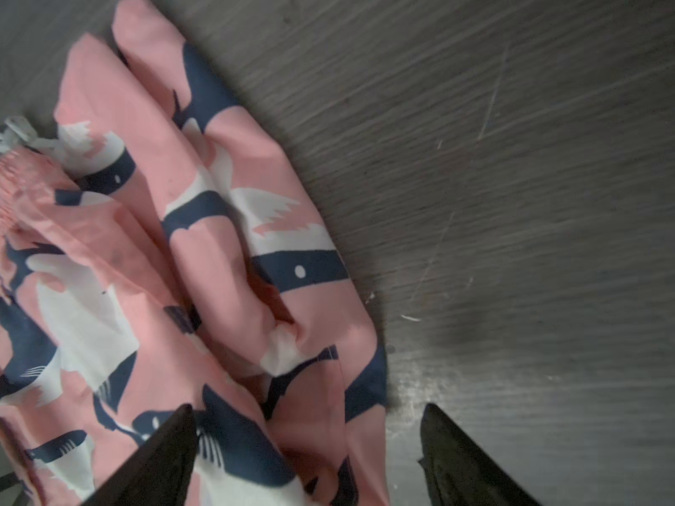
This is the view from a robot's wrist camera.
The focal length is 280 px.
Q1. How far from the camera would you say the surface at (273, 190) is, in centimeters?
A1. 11.6 cm

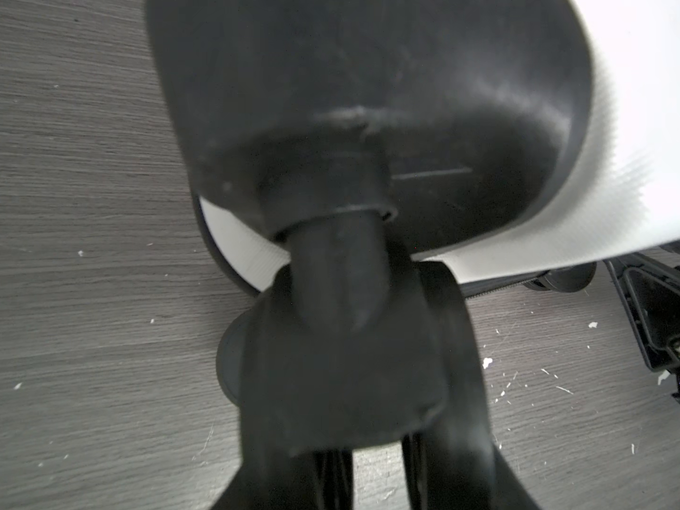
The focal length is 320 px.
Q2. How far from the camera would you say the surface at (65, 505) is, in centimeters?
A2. 19.7 cm

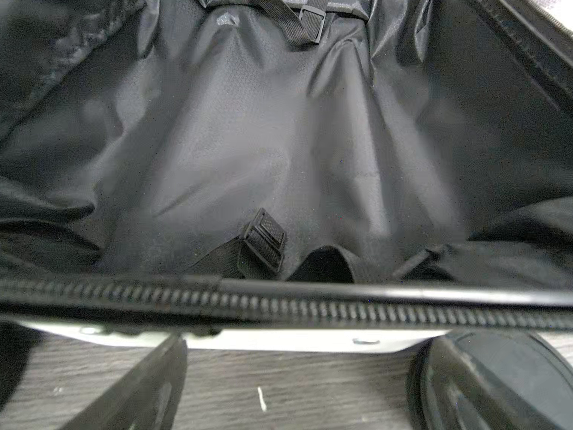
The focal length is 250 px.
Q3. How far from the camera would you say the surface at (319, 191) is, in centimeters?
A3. 18.5 cm

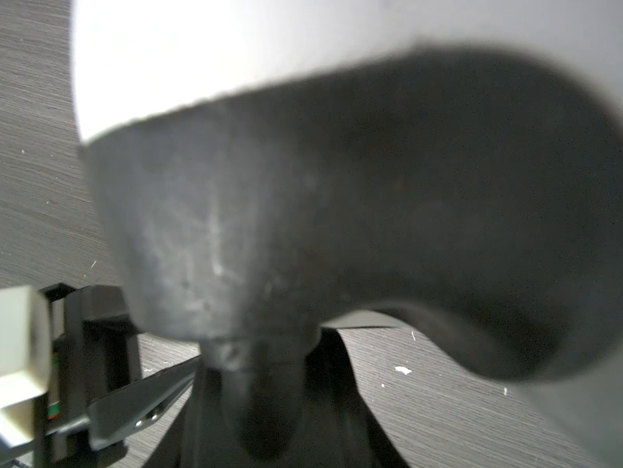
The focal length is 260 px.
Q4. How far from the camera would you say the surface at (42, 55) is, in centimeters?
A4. 23.1 cm

